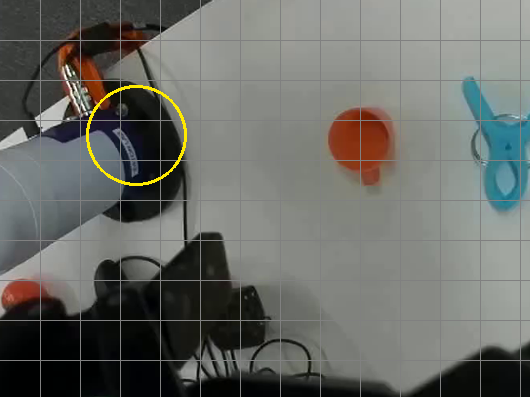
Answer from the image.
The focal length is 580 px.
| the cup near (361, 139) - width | 58 mm |
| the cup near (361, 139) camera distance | 524 mm |
